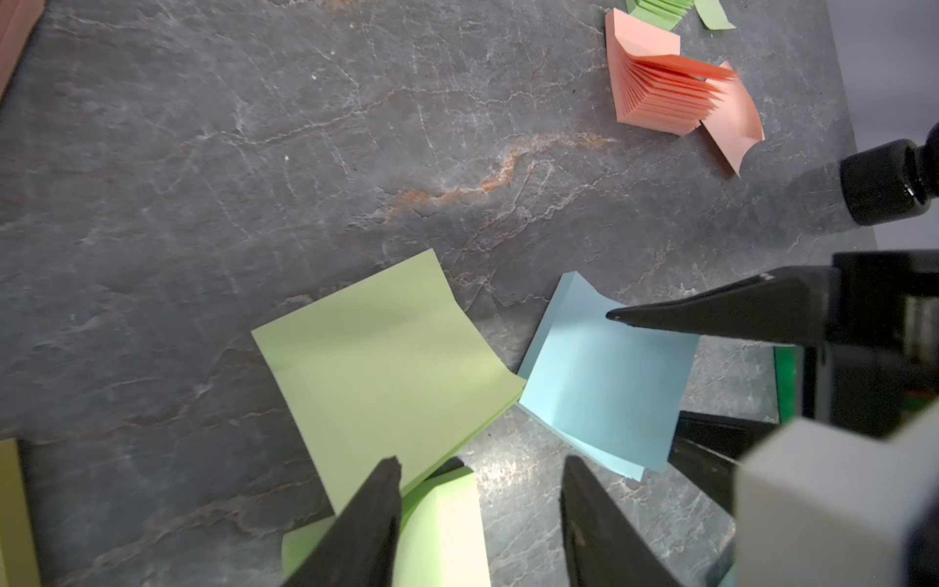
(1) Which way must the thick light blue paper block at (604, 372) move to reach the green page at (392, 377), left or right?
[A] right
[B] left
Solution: [B]
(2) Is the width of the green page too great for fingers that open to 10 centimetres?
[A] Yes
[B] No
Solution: [B]
